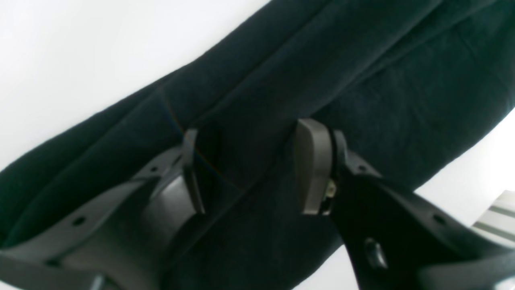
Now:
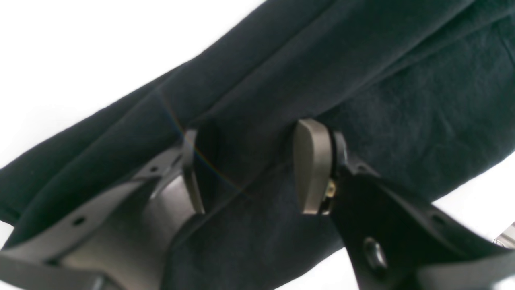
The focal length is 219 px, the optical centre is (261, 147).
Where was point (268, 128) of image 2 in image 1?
moved
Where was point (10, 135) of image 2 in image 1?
out of view
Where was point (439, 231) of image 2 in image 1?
on the gripper
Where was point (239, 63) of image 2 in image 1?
moved
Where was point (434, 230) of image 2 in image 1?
on the gripper
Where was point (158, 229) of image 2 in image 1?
on the gripper
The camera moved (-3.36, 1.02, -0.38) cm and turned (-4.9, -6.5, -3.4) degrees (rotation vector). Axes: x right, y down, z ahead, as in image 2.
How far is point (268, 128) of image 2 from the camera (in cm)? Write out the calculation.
Same point in image 1: it moved, so can't triangulate
Depth by eye ≈ 11.2 cm
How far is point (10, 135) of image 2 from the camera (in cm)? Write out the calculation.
Same point in image 1: out of view, so can't triangulate
Depth by eye ≈ 11.3 cm
